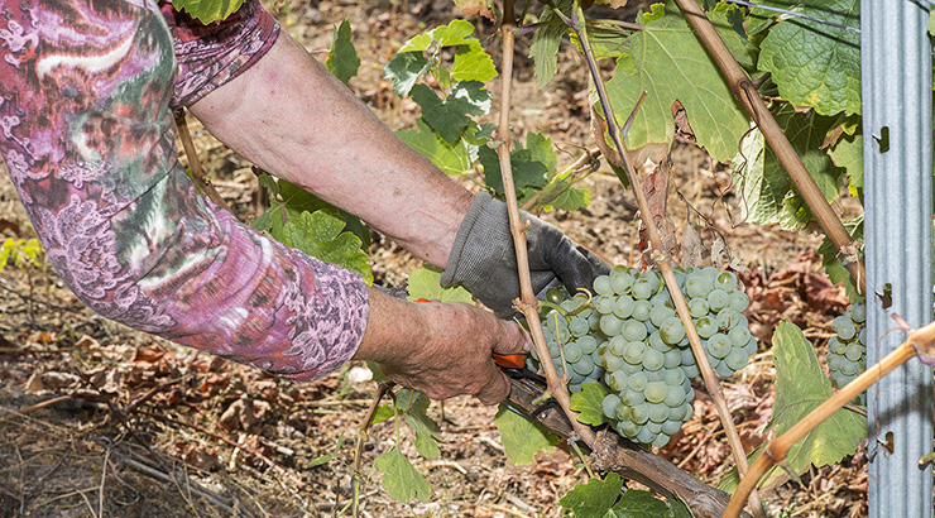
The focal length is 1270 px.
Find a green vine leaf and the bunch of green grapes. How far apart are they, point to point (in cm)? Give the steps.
Green vine leaf: at (808, 398), depth ≈ 97.1 cm
Bunch of green grapes: at (665, 345), depth ≈ 98.8 cm
Difference across the image ≈ 11.3 cm
Depth difference = 98.8 - 97.1 = 1.7 cm
Total distance = sqrt(difference across the image^2 + depth difference^2) = sqrt(11.3^2 + 1.7^2) = 11.4 cm
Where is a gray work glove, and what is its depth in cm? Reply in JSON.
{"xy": [499, 257], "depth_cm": 121.5}
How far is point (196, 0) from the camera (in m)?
1.01
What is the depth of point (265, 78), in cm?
118.2
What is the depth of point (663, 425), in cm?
100.6
